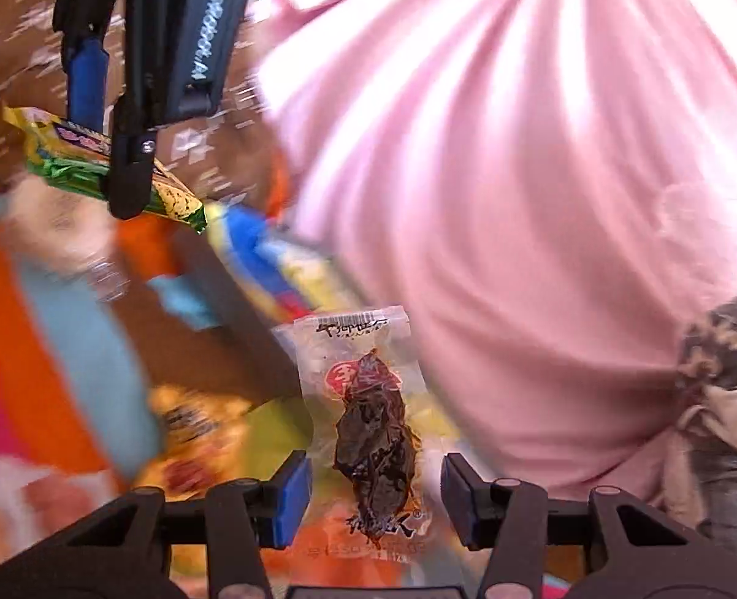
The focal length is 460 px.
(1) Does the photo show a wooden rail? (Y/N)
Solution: N.
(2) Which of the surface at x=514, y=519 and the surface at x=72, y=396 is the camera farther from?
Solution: surface at x=72, y=396
